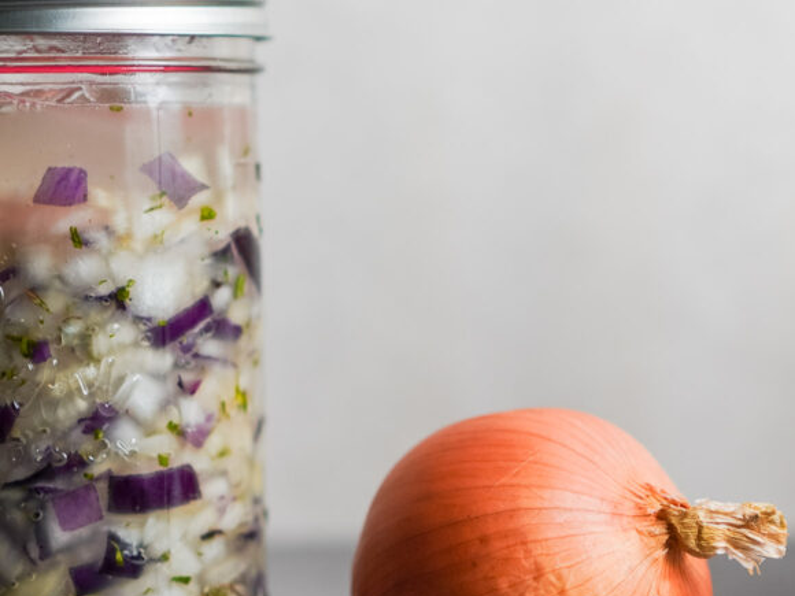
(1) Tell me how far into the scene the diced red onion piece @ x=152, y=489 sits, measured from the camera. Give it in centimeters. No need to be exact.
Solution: approximately 54 centimeters
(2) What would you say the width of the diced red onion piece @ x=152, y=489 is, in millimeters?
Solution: approximately 9 millimeters
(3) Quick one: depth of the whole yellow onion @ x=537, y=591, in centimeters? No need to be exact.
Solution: approximately 52 centimeters
